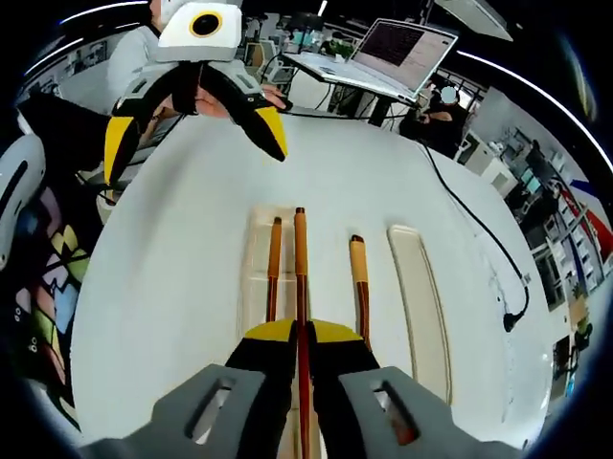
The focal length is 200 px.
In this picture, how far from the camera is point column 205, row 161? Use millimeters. about 240 mm
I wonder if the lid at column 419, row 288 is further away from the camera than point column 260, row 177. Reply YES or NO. NO
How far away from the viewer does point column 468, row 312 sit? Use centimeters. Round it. about 19 cm
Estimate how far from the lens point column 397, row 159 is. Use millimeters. about 375 mm
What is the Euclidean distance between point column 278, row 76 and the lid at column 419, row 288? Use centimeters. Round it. about 261 cm
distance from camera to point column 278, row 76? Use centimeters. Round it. about 192 cm
